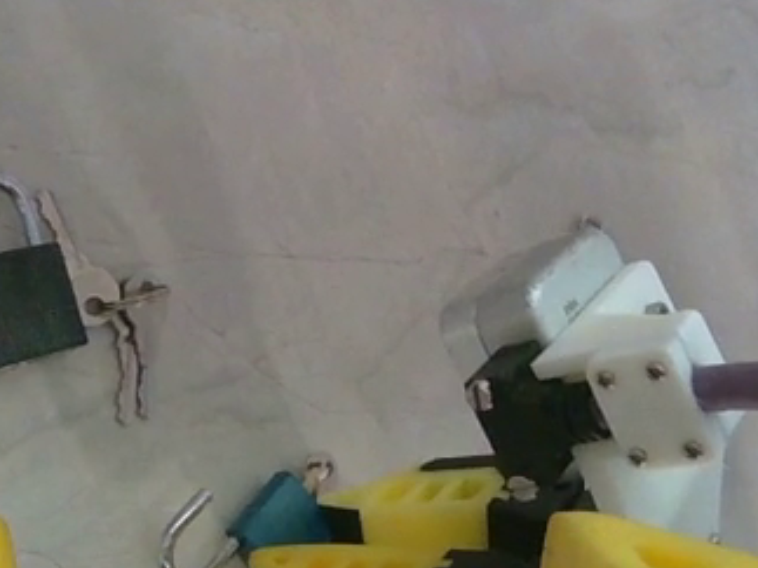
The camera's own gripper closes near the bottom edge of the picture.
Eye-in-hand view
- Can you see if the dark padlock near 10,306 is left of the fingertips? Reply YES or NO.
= YES
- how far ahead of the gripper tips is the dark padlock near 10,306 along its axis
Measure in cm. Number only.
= 12.4
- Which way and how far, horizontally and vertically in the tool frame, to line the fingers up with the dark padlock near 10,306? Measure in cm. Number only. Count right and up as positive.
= [-6.4, -4.6]
